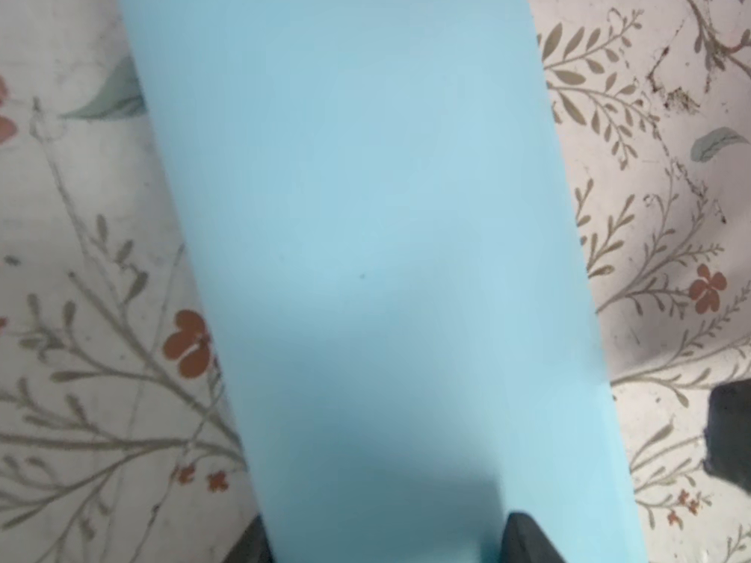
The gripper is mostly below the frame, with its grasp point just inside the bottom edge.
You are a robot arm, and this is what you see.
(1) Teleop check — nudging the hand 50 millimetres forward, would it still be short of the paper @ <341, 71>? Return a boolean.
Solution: False
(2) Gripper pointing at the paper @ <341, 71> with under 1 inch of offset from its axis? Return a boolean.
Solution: False
